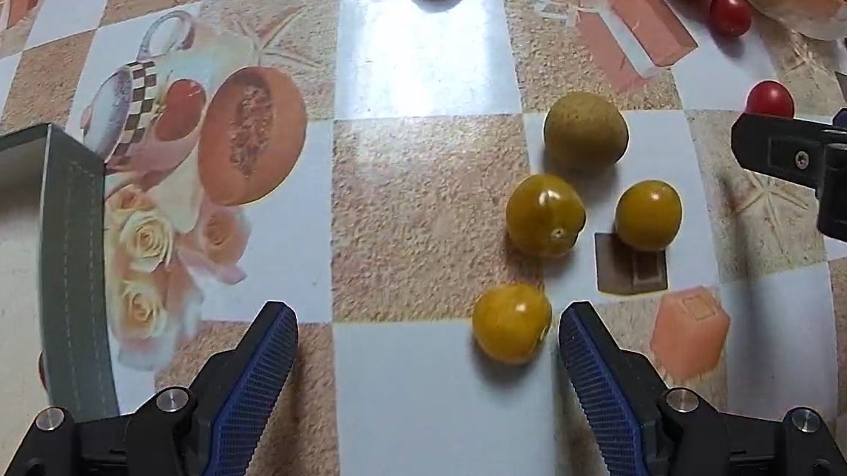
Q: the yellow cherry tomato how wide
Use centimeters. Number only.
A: 2.1
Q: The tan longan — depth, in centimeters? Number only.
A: 12.7
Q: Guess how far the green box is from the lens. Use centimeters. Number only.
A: 11.5
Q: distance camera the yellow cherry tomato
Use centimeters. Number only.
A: 11.2
